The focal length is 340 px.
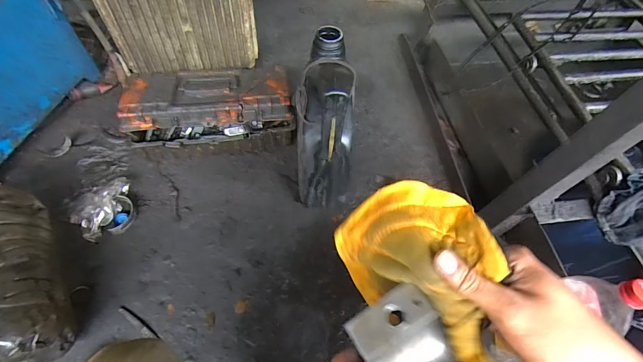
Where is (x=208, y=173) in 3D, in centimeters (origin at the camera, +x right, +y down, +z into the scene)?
(-27.6, -1.8, 82.1)

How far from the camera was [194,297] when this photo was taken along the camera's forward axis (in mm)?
661

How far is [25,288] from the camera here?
52.7 cm

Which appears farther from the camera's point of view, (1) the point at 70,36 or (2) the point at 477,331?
(1) the point at 70,36

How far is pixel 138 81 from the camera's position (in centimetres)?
77.8

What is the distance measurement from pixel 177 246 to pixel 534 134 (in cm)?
93.7

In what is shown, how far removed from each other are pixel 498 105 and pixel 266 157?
666mm

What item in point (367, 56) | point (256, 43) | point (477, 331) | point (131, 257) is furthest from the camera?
point (367, 56)

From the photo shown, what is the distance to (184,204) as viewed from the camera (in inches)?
30.43

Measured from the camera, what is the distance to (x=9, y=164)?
78.8 cm

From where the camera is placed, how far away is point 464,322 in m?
0.244

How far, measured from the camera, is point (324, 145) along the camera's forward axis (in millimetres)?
588

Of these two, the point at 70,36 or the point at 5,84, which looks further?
the point at 70,36

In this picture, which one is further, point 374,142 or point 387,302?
point 374,142

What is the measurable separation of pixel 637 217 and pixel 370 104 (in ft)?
2.043

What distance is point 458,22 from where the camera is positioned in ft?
3.893

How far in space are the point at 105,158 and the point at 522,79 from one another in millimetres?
1004

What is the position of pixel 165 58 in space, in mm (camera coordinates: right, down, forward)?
(-397, -312, 857)

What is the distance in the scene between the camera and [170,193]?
0.784 m

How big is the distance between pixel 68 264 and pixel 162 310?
0.667ft

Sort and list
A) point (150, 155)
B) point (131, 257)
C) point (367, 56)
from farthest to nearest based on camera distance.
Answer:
1. point (367, 56)
2. point (150, 155)
3. point (131, 257)

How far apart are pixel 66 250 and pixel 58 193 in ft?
0.842

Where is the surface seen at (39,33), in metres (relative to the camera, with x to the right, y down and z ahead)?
(-0.648, -0.339, 0.775)
